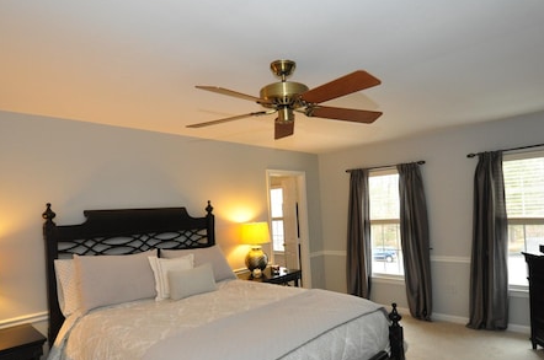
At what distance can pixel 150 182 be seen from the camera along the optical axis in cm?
383

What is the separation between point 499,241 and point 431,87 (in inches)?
88.3

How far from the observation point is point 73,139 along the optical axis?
3360mm

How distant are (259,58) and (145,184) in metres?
2.16

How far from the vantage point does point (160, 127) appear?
373 centimetres

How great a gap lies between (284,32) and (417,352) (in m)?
3.32

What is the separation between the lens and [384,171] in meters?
5.05

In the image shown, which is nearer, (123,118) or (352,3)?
(352,3)

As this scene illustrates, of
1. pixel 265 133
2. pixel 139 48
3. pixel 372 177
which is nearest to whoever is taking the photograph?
pixel 139 48

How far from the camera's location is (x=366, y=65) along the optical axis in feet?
7.69

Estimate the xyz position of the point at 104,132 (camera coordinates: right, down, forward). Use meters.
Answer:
(-1.59, -0.44, 3.56)

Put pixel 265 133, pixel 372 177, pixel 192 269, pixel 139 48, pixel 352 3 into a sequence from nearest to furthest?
pixel 352 3
pixel 139 48
pixel 192 269
pixel 265 133
pixel 372 177

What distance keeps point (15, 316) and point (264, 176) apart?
305 cm

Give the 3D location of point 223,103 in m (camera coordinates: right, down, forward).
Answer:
(-0.39, -0.61, 3.01)

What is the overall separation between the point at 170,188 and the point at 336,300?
7.38ft

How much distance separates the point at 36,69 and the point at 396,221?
435cm

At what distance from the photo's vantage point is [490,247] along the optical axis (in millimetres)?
3942

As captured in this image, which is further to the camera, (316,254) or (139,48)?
(316,254)

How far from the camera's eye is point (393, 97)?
3.02 metres

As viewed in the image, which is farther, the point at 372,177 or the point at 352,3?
the point at 372,177

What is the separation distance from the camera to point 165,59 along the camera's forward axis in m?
2.19

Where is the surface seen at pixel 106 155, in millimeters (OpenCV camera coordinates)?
(-1572, -224, 3549)

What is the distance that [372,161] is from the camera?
520 centimetres
